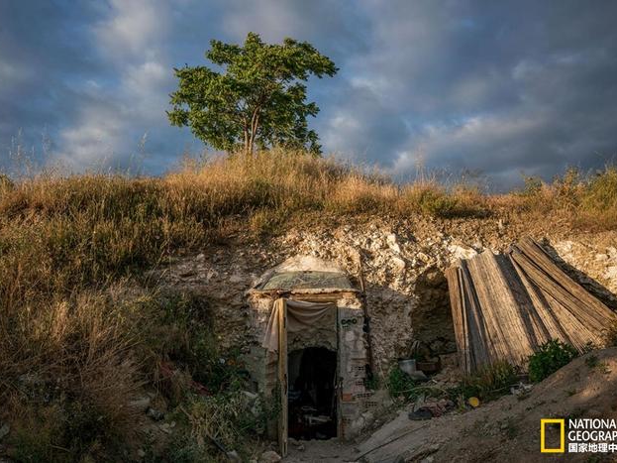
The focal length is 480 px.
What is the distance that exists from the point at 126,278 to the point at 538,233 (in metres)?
8.43

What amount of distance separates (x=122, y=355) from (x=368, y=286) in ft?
15.6

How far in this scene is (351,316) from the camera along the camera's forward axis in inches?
347

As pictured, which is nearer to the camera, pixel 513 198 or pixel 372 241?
pixel 372 241

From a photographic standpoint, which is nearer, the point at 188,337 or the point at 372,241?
the point at 188,337

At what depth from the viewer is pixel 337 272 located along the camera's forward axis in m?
9.26

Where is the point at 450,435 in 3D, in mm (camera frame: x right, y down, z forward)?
(1739, 2507, 5880)

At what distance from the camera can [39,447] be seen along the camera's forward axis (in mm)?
4449

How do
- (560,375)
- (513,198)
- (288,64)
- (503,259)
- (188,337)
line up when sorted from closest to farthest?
(560,375) → (188,337) → (503,259) → (513,198) → (288,64)

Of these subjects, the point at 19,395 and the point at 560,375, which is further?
the point at 560,375

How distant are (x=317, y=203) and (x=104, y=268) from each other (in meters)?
4.75

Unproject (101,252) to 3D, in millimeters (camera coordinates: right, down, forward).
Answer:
(-3791, 380, 8660)

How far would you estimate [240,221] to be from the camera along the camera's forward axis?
1030cm

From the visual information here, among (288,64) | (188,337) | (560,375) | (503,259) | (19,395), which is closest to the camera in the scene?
(19,395)

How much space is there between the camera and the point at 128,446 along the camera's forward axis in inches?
203

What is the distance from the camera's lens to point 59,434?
4661 millimetres

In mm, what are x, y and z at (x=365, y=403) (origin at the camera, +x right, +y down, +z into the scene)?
(1002, 2993, 8337)

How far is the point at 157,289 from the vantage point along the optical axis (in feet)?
27.2

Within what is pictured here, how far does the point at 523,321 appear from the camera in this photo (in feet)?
26.9

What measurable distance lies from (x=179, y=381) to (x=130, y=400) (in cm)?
110

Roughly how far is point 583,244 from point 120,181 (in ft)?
32.5

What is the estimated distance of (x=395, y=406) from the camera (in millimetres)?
8032

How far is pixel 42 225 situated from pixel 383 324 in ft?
21.6
